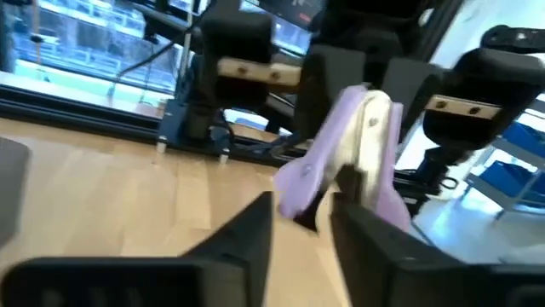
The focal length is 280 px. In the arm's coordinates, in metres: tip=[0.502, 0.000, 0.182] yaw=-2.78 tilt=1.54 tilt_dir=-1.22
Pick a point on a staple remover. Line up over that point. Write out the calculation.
Staple remover: at (349, 153)
Going straight down, the gripper lands at: (300, 204)
Gap right in the image ≈ 0.012 m
Gap up in the image ≈ 0.005 m
Image right, in the arm's axes = (cos(yaw), sin(yaw)) = (cos(-2.78), sin(-2.78)) = (-0.935, -0.354)
Image up, in the arm's axes = (-sin(yaw), cos(yaw)) = (0.354, -0.935)
Move = gap right × image right + gap up × image up = 0.012 × (-0.935, -0.354) + 0.005 × (0.354, -0.935) = (-0.009, -0.009) m
New position = tip + move = (0.502, 0.000) + (-0.009, -0.009) = (0.493, -0.009) m
Distance to move = √((-0.009)² + (-0.009)²) = 0.013 m
Lined up before moving (within 0.02 m)? 0.013 < 0.02, so yes
